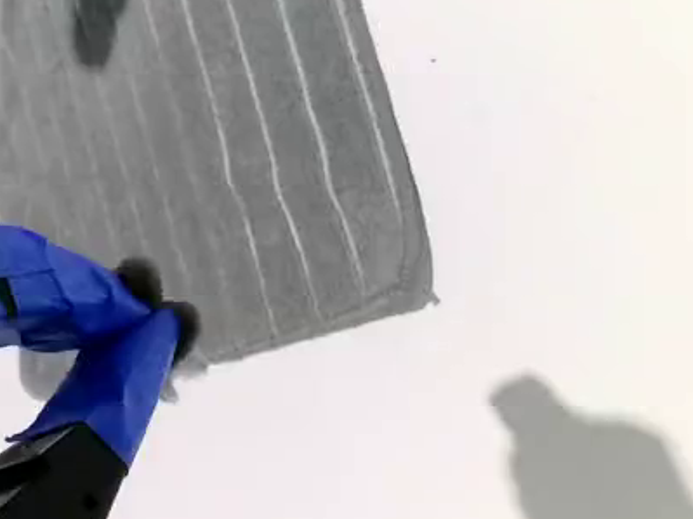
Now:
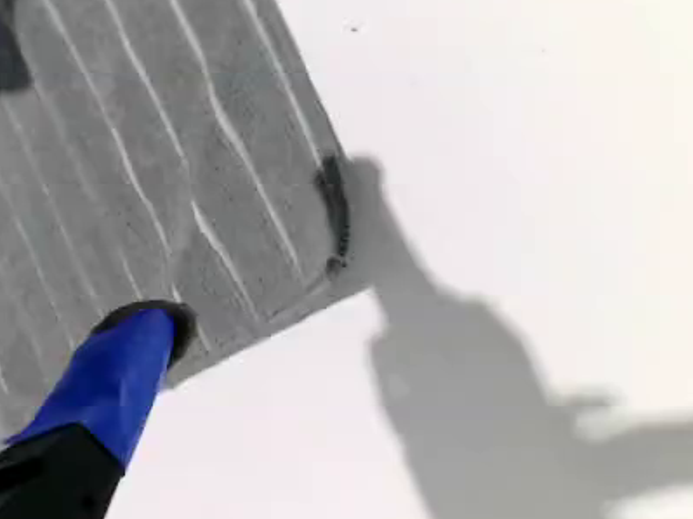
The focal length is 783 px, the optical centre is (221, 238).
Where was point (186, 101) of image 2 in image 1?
[287, 120]
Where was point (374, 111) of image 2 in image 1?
[444, 157]
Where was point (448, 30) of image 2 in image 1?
[518, 98]
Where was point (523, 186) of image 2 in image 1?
[561, 243]
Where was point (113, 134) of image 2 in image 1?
[222, 138]
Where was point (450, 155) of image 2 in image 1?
[503, 205]
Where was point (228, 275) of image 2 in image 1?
[301, 275]
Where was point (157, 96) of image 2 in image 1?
[263, 111]
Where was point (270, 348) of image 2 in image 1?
[327, 343]
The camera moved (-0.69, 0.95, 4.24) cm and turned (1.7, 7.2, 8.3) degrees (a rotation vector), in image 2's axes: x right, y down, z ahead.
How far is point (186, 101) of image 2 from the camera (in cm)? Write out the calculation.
Match in image 1: (287, 120)
Lens distortion: small
Without the rotation = (287, 120) rotated by (-1.7, -7.2, -8.3) degrees = (173, 143)
Shift in y = 143 − 101 = 42 px
Pixels from centre = 143 − 238 = -95 px
Depth = (focal length × move down − pixels from centre × move ahead) ÷ shift = (783 × 0.95 − (-95) × 4.24) ÷ 42 = (743.85 − (-402.8)) ÷ 42 = 1146.65 ÷ 42 = 27.3 cm
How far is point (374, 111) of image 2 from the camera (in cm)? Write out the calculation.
Match in image 1: (444, 157)
Lens distortion: small
Without the rotation = (444, 157) rotated by (-1.7, -7.2, -8.3) degrees = (329, 159)
Shift in y = 159 − 111 = 48 px
Pixels from centre = 159 − 238 = -79 px
Depth = (focal length × move down − pixels from centre × move ahead) ÷ shift = (783 × 0.95 − (-79) × 4.24) ÷ 48 = (743.85 − (-334.96)) ÷ 48 = 1078.81 ÷ 48 = 22.5 cm
